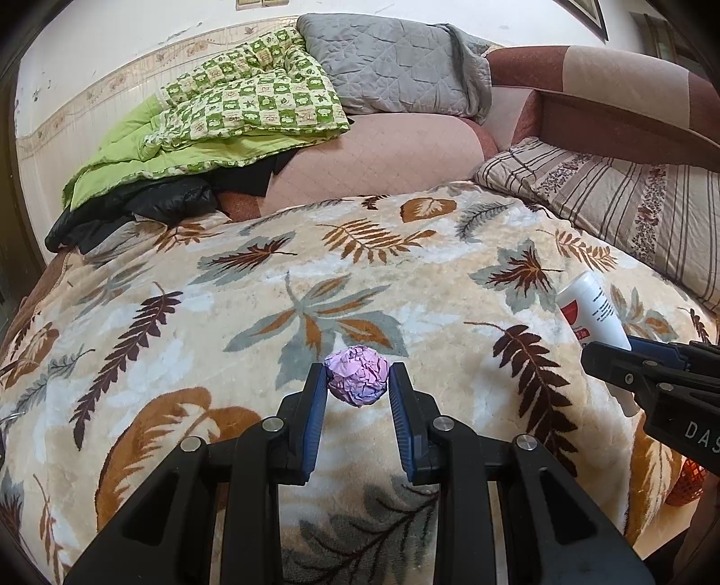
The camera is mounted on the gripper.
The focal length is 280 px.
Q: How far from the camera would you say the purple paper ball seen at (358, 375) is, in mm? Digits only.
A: 109
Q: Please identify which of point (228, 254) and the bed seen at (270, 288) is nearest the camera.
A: bed seen at (270, 288)
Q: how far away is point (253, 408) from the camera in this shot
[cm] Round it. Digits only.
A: 17
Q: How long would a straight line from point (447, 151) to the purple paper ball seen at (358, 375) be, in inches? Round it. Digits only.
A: 28
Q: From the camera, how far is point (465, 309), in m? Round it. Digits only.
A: 0.26
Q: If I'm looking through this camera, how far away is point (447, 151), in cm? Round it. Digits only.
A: 63
